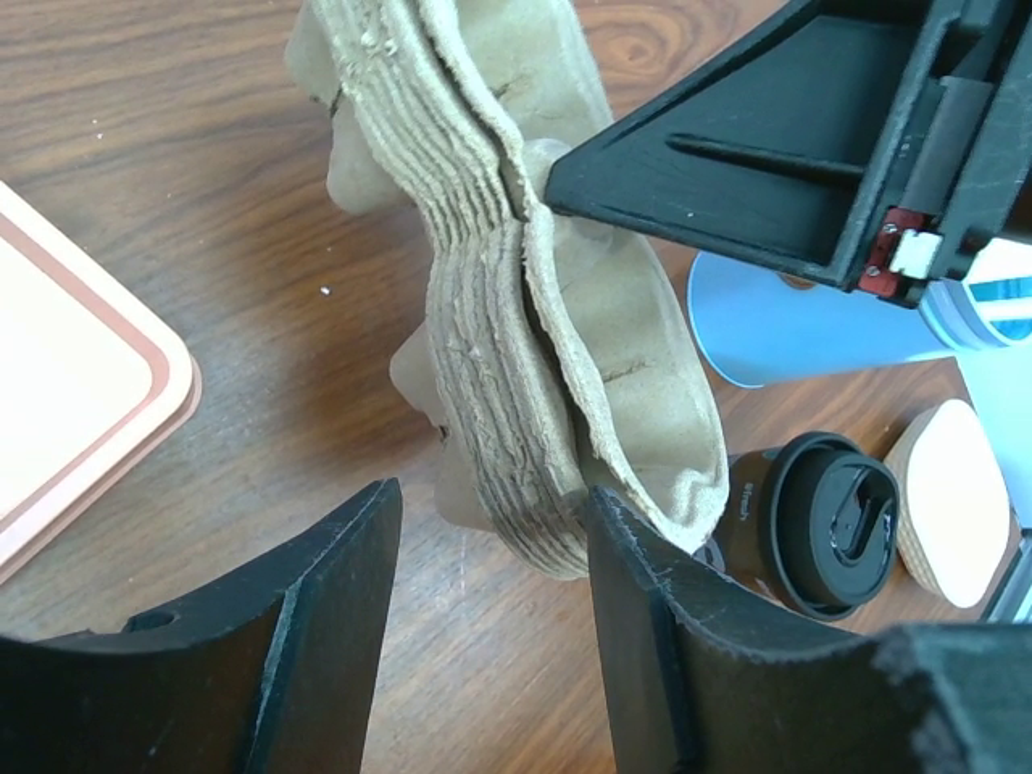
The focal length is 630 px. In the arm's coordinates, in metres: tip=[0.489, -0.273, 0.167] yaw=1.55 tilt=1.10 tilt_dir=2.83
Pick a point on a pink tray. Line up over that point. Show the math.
Pink tray: at (99, 378)
Spot straight below the gripper: (334, 500)
Error right in the image ≈ -0.091 m
Error up in the image ≈ 0.041 m
Image right, in the arm's axes = (cos(yaw), sin(yaw)) = (cos(1.55), sin(1.55)) = (0.021, 1.000)
Image up, in the arm's axes = (-sin(yaw), cos(yaw)) = (-1.000, 0.021)
Move = error right × image right + error up × image up = -0.091 × (0.021, 1.000) + 0.041 × (-1.000, 0.021) = (-0.043, -0.090) m
Target = tip + move = (0.489, -0.273) + (-0.043, -0.090) = (0.446, -0.363) m
Length of the move = √((-0.043)² + (-0.090)²) = 0.100 m
Already lined up (within 0.02 m)? 0.100 ≥ 0.02, so no
